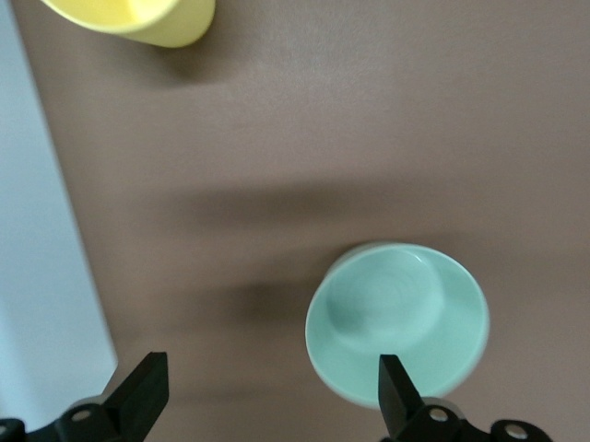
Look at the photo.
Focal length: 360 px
Input: How far is the bowl located at x=396, y=318 from where the picture was taken (cm)?
Output: 28.6 centimetres
Input: Is the bowl located at x=396, y=318 on the left or right of the gripper as seen in the photo?
Output: right
